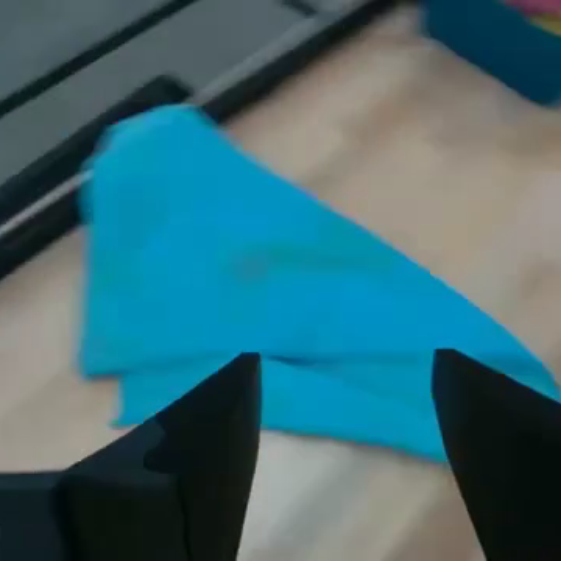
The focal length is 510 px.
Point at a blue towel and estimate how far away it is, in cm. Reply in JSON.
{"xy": [232, 270], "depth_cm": 36.1}
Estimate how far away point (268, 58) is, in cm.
45.6
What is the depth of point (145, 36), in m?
1.812
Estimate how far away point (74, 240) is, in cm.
39.2
